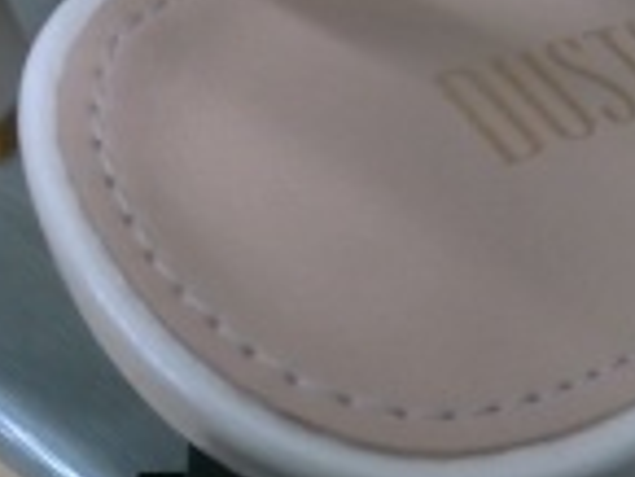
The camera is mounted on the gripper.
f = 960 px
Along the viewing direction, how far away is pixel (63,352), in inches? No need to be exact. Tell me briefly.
Maybe 5 inches.

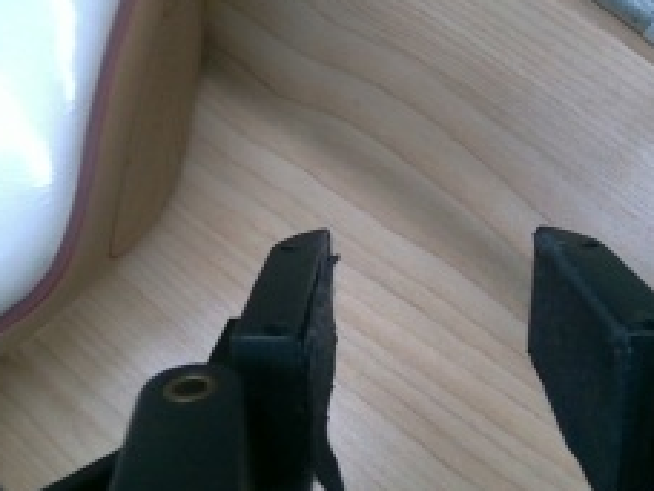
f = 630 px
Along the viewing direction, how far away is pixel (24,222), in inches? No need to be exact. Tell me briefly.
Maybe 5 inches.

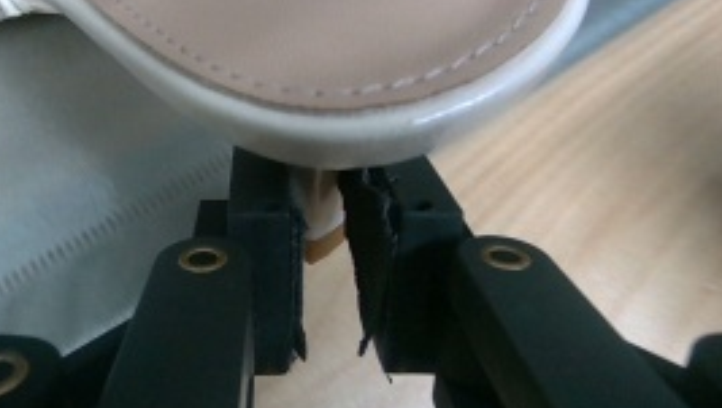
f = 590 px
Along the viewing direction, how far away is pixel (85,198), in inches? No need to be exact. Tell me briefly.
Maybe 5 inches.

